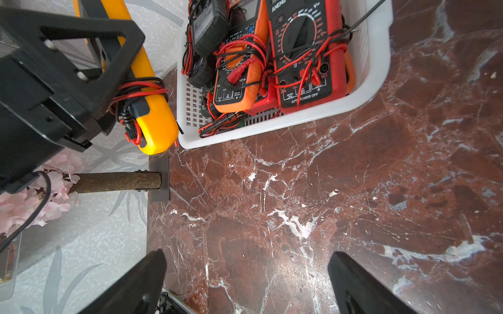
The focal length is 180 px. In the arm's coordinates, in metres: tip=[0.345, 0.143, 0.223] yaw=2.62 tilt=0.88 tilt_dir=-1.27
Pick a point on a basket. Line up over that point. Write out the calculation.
Basket: pixel (369, 45)
Spot straight below the gripper: (345, 207)
Gap right in the picture: about 0.048 m
Gap up in the picture: about 0.152 m
Picture right, in the arm's axes = (cos(yaw), sin(yaw)) = (cos(2.62), sin(2.62)) = (-0.867, 0.498)
Picture up, in the arm's axes = (-sin(yaw), cos(yaw)) = (-0.498, -0.867)
Move = gap right * picture right + gap up * picture up = 0.048 * (-0.867, 0.498) + 0.152 * (-0.498, -0.867) = (-0.117, -0.108) m
New position = tip + move = (0.345, 0.143) + (-0.117, -0.108) = (0.228, 0.035) m
Distance to move = sqrt((-0.117)^2 + (-0.108)^2) = 0.159 m
Lined up already (within 0.02 m)? 0.159 >= 0.02, so no
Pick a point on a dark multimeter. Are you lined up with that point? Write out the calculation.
Dark multimeter: pixel (302, 21)
Spot straight below the gripper: (345, 207)
Gap right in the picture: about -0.014 m
Gap up in the picture: about 0.213 m
Picture right, in the arm's axes = (cos(yaw), sin(yaw)) = (cos(2.62), sin(2.62)) = (-0.867, 0.498)
Picture up, in the arm's axes = (-sin(yaw), cos(yaw)) = (-0.498, -0.867)
Move = gap right * picture right + gap up * picture up = -0.014 * (-0.867, 0.498) + 0.213 * (-0.498, -0.867) = (-0.094, -0.192) m
New position = tip + move = (0.345, 0.143) + (-0.094, -0.192) = (0.251, -0.049) m
Distance to move = sqrt((-0.094)^2 + (-0.192)^2) = 0.214 m
Lined up (within 0.02 m)? 0.214 >= 0.02, so no
